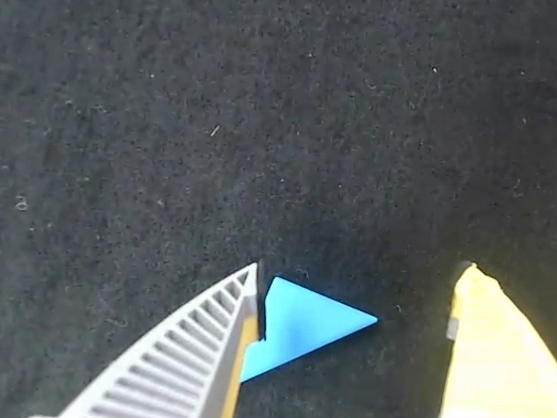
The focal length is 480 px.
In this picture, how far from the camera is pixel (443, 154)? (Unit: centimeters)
Its depth is about 16.0 cm.

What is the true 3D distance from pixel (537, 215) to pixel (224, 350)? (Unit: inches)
roughly 4.6 in

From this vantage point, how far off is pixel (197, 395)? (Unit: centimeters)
Roughly 8.6 cm.

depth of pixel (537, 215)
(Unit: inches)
Close to 6.3 in.

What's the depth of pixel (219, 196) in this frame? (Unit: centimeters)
That's 15.5 cm.

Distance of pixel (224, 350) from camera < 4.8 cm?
no

